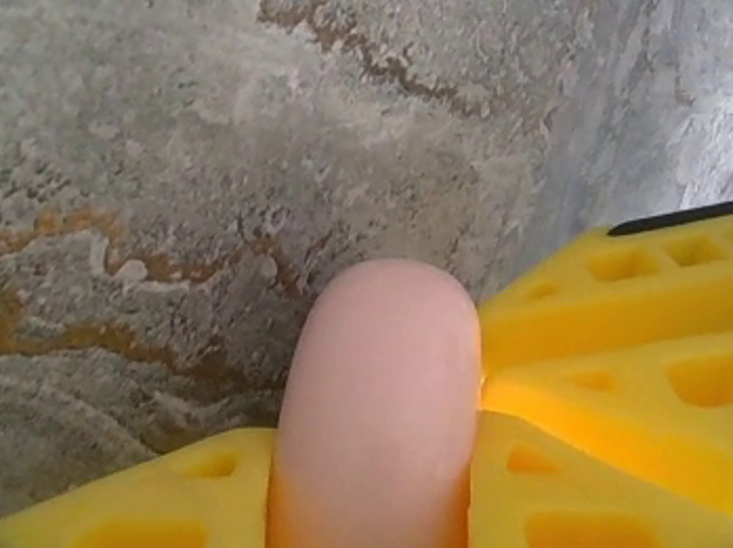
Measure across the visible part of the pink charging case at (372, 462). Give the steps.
Actual size: about 1.8 cm
Edges: (275, 455), (468, 470)
Size in pixels = sqrt((468 - 275)^2 + (470 - 455)^2) = 194 px
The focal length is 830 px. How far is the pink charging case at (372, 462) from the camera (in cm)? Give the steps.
Distance = focal length * actual size / size in pixels = 830 * 1.8 / 194 = 7.7 cm
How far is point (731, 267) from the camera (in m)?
0.12
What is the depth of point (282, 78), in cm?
9.5
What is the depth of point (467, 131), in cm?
12.9
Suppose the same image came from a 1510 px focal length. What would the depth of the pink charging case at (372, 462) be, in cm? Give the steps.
Distance = focal length * actual size / size in pixels = 1510 * 1.8 / 194 = 14.0 cm
